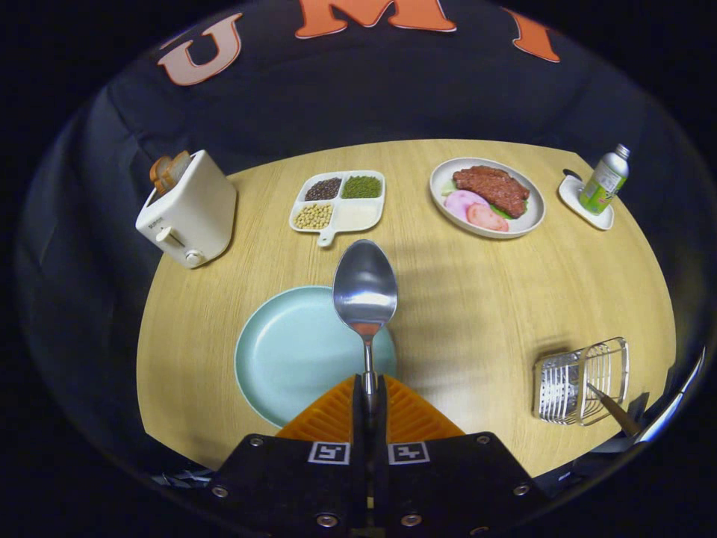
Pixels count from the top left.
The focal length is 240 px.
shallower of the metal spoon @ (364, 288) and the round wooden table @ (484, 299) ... The metal spoon.
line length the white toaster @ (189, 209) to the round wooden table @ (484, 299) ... 45.8 cm.
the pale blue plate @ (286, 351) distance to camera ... 29.7 cm.
